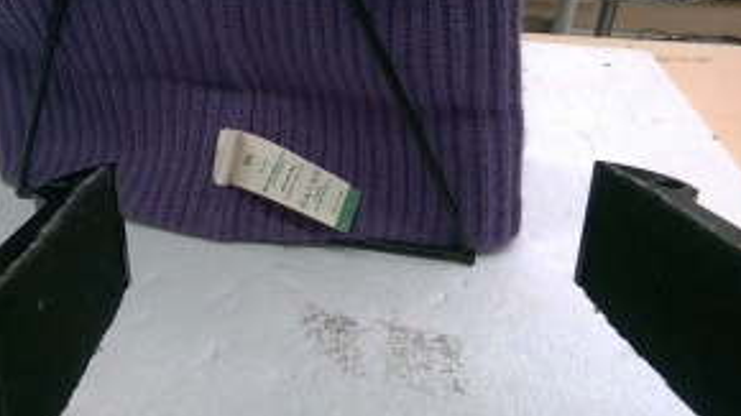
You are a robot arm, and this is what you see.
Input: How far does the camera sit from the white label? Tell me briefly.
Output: The camera is 0.203 m from the white label.
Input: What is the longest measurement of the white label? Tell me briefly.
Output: Looks like 0.057 m.
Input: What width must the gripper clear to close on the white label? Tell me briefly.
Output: roughly 0.019 m
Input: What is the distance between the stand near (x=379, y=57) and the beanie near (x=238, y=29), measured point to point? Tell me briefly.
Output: 0.052 m or so.
